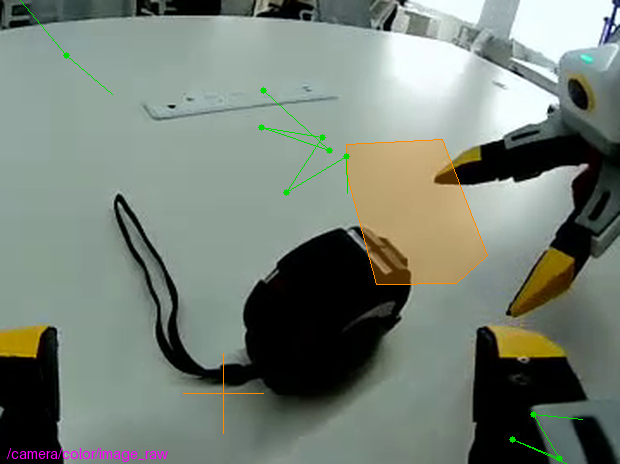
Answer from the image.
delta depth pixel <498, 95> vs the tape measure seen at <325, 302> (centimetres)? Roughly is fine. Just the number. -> 80
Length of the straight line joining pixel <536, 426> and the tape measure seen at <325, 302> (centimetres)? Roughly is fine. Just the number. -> 11
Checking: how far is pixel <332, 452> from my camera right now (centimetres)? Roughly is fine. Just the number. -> 17
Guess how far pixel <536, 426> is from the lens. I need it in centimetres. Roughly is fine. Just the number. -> 6
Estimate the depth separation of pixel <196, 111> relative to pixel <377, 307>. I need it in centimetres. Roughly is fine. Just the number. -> 24
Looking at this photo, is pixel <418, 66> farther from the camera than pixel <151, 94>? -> Yes.
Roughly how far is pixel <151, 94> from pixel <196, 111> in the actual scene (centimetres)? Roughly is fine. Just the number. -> 8
